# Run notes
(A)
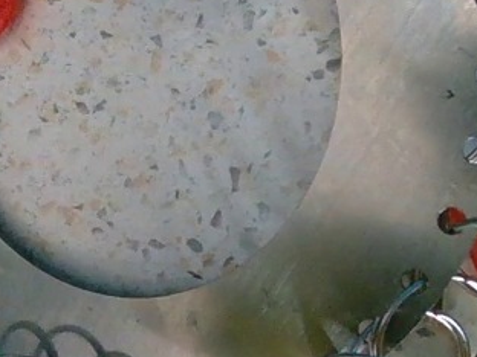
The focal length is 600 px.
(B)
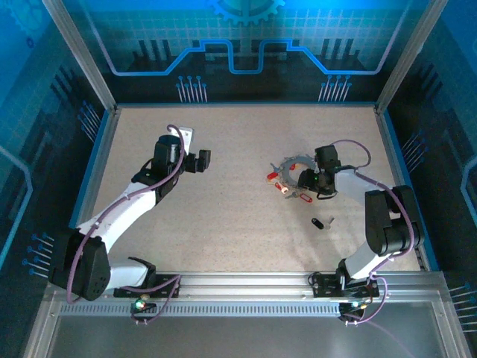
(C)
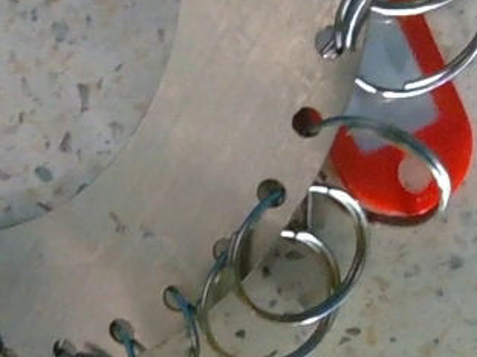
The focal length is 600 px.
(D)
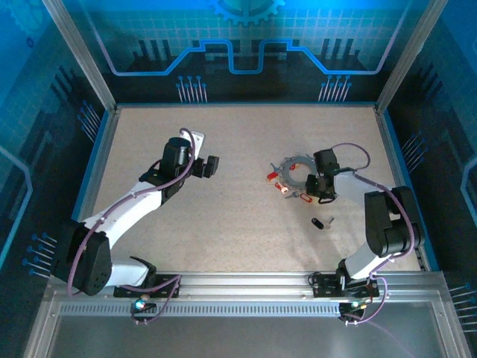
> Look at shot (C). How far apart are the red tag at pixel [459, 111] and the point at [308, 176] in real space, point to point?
25 mm
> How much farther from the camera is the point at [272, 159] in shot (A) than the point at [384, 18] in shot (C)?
21 mm
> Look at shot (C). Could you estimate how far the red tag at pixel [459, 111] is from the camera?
90 mm
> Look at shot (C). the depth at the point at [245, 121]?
95 mm
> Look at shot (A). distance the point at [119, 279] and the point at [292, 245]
39 mm
